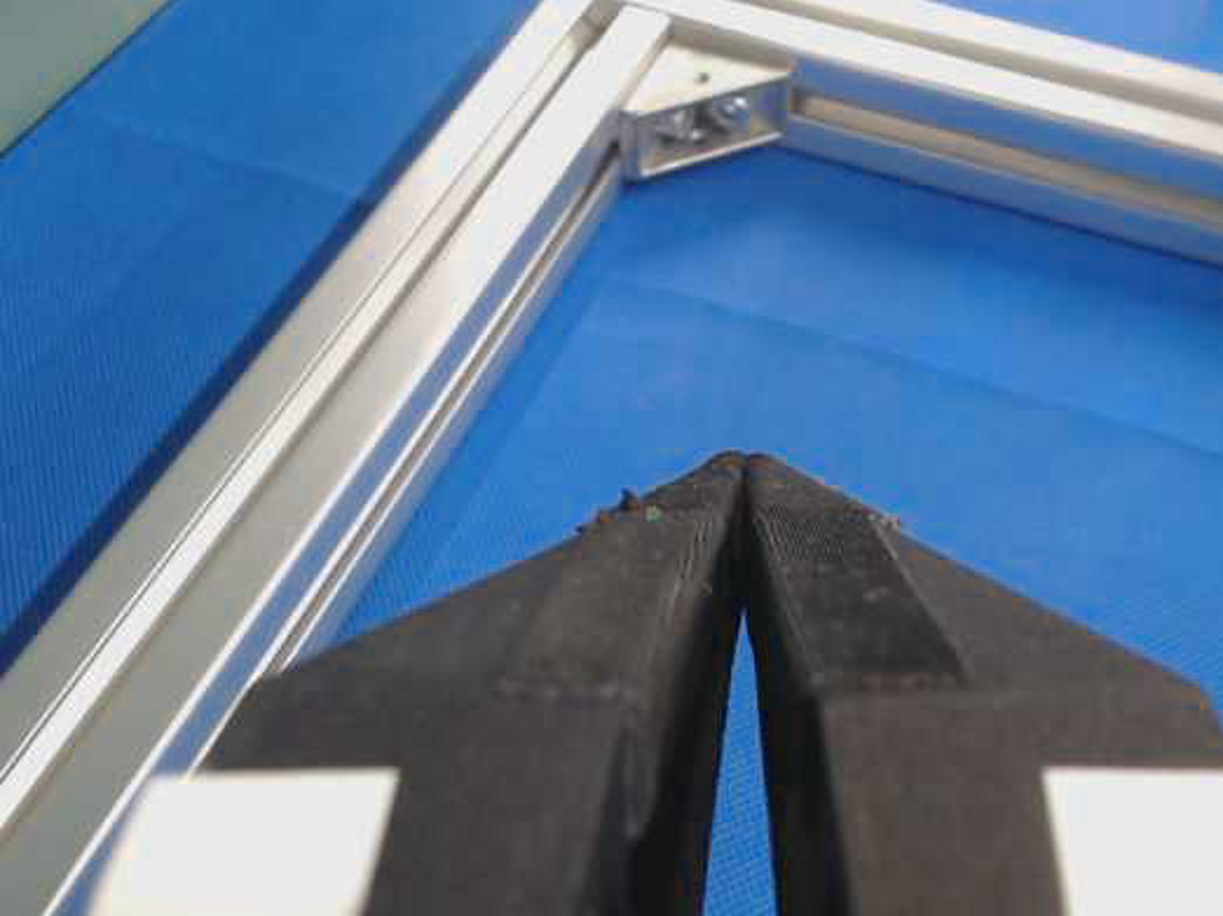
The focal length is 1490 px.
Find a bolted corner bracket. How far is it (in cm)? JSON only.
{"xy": [706, 106], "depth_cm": 32.9}
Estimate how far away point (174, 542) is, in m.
0.233
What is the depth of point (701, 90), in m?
0.328
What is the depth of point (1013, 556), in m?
0.278
